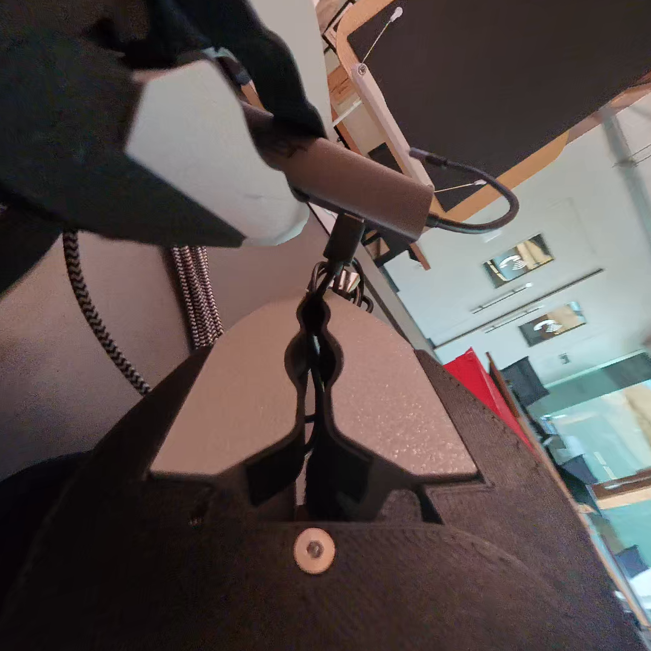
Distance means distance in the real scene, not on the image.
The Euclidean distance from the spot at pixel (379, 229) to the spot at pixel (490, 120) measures 20 inches.
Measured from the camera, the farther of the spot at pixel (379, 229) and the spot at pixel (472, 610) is the spot at pixel (379, 229).
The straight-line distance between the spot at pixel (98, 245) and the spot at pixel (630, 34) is 29 inches.
